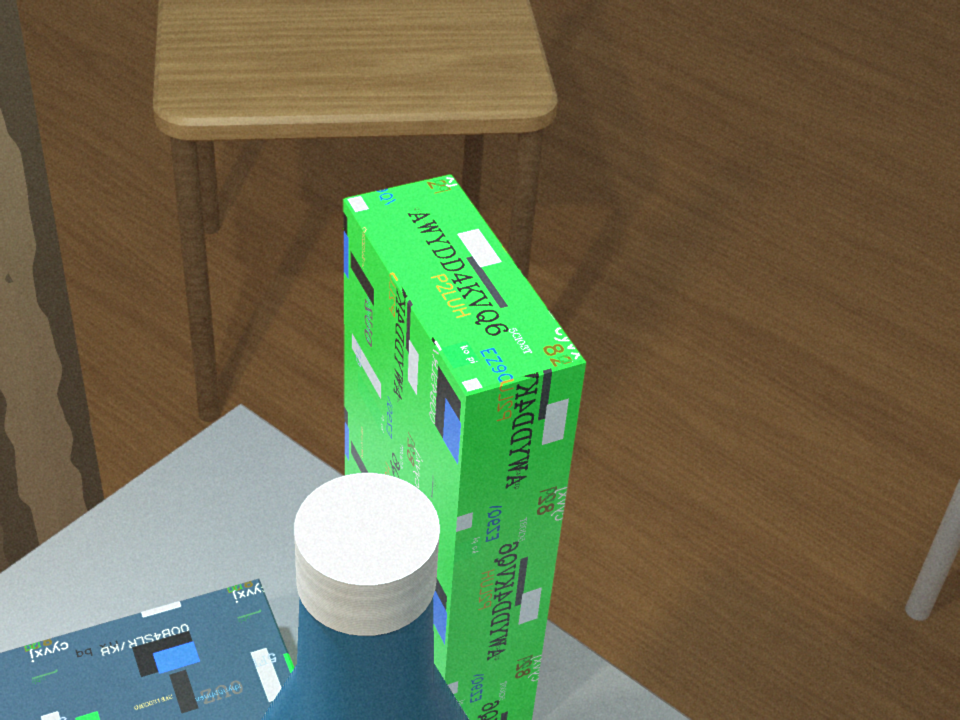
(1) What is the Euclidean distance between the box at column 463, row 423 and pixel column 928, row 261?
A: 191.0 cm B: 315.0 cm
Solution: A
(2) Depth estimate for the box at column 463, row 423, please.
A: 151.1 cm B: 40.5 cm C: 78.2 cm
Solution: B
(3) Estimate the camera's range to pixel column 279, row 712.
A: 65.5 cm B: 34.6 cm
Solution: B
(4) Depth estimate for pixel column 928, row 261, please.
A: 369.0 cm B: 218.5 cm C: 129.4 cm
Solution: B
(5) What depth would a depth sensor at the camera report for pixel column 313, row 238?
A: 299.6 cm B: 213.8 cm
Solution: B
(6) What distance is pixel column 345, row 599 from the camera at?
A: 8.0 cm B: 29.7 cm C: 4.2 cm D: 15.4 cm
Solution: B
(7) Using depth, how far is pixel column 876, row 299 from pixel column 313, row 238?
A: 19.3 cm B: 39.8 cm C: 81.9 cm D: 168.7 cm
Solution: C
